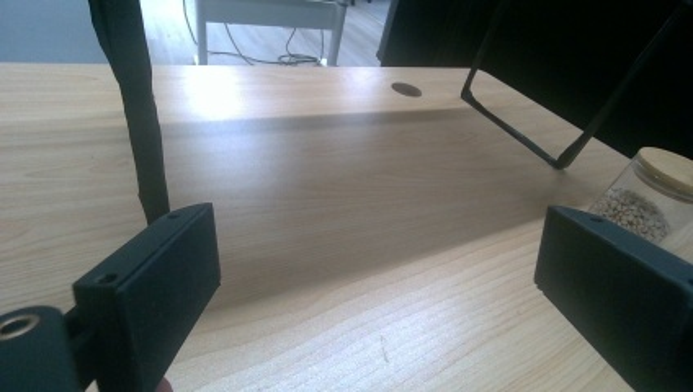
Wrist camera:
Of the surface at x=362, y=302 and the surface at x=334, y=371, the one in front from the camera's view is the surface at x=334, y=371.
Of the surface at x=213, y=49 and the surface at x=211, y=368, the one in front from the camera's view is the surface at x=211, y=368.
Of the surface at x=229, y=226 and the surface at x=134, y=134, the one in front from the camera's view is the surface at x=134, y=134.
The range from the camera to the surface at x=301, y=195 is 27 centimetres.
